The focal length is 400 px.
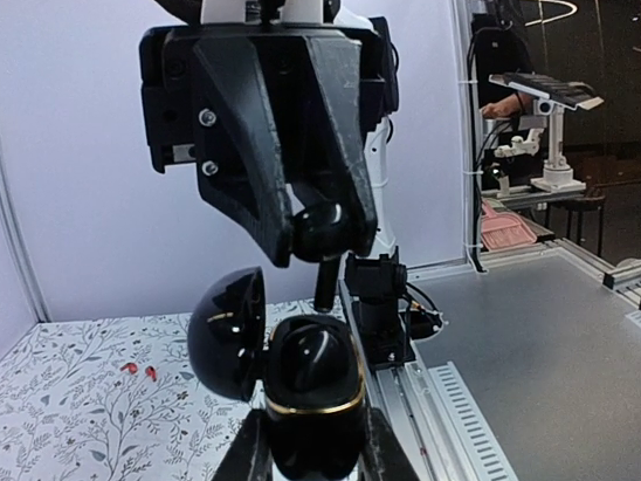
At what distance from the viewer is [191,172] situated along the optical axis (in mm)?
742

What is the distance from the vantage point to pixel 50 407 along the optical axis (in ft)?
1.61

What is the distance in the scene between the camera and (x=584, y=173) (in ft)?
12.30

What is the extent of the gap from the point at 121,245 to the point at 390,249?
572 millimetres

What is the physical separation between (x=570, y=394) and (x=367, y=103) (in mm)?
464

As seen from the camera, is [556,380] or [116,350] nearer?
[556,380]

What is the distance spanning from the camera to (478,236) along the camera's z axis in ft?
2.65

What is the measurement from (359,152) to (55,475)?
0.54 metres

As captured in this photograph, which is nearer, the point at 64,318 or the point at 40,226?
the point at 40,226

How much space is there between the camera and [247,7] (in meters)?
0.14

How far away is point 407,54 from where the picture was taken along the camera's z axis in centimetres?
69.7

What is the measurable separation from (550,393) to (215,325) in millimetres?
509

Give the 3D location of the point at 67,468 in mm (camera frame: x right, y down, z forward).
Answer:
(-318, 294, 380)

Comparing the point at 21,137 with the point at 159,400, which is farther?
the point at 21,137

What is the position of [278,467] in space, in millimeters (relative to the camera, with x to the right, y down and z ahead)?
(-8, 44, 68)

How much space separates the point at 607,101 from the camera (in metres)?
3.44

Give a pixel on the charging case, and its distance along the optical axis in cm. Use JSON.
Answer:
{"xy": [315, 398], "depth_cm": 7.3}

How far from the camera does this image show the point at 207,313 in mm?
80
